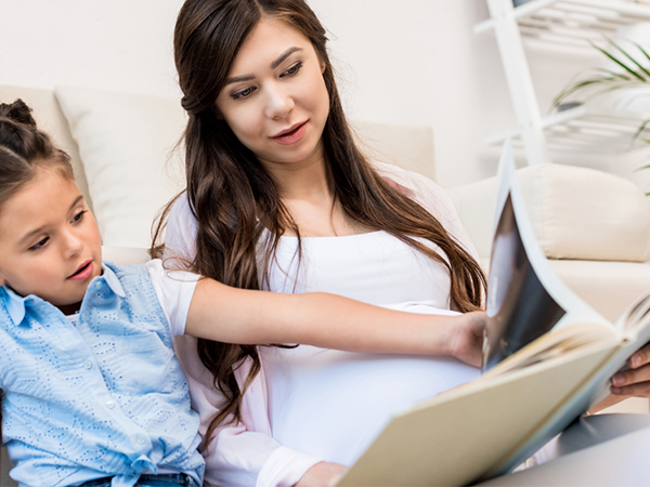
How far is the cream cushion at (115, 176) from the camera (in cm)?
162.6
